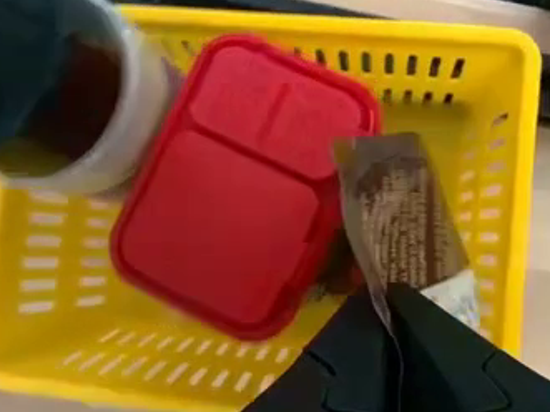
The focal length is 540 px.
The width of the red box is 4.5 cm.
Between the yellow bin and the red box, the object deeper in the scene is the yellow bin.
